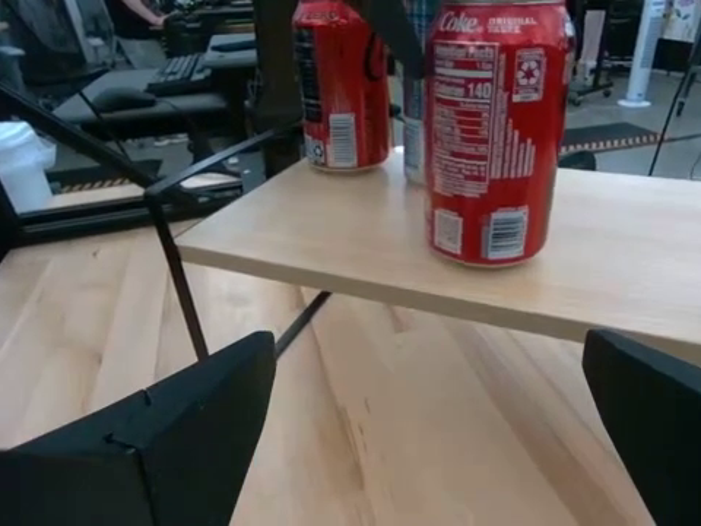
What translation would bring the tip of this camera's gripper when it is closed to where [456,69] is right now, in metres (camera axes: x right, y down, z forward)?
(0.026, -0.103, 0.094)

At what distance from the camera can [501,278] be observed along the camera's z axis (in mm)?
239

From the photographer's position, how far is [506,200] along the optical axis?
0.717ft

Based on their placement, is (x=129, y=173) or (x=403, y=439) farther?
(x=129, y=173)

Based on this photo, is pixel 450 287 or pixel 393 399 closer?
pixel 450 287

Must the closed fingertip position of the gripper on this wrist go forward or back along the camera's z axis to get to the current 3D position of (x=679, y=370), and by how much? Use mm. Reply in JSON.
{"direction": "back", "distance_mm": 31}

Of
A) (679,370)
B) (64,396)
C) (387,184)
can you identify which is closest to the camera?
(679,370)

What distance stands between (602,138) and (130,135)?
3.230 m

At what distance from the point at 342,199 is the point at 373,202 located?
0.023 m

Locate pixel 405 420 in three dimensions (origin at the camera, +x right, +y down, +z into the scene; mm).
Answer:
(41, 116, 347)

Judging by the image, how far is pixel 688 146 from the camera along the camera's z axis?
2993 mm

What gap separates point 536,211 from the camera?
22.6 cm

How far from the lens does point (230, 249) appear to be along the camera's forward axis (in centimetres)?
28.6

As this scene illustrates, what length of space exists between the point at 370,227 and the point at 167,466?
238 mm

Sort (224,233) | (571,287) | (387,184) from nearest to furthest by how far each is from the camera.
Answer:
(571,287)
(224,233)
(387,184)

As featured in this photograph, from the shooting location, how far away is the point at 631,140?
3.164 m

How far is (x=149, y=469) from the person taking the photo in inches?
2.49

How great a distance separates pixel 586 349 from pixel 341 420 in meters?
0.273

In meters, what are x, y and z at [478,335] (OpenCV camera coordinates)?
(0.116, 0.066, 0.422)

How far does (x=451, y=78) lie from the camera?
0.204 metres

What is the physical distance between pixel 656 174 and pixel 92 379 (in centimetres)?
308.4

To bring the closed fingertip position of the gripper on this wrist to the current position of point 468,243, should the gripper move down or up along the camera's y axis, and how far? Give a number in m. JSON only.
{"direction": "up", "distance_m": 0.029}

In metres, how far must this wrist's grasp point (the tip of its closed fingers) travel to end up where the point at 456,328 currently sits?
0.338

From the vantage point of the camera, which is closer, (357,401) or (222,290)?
(357,401)

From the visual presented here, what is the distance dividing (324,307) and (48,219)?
437 mm

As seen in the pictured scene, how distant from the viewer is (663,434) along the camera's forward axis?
0.076 m

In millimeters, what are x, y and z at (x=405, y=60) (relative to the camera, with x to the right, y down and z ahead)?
(25, -92, 215)
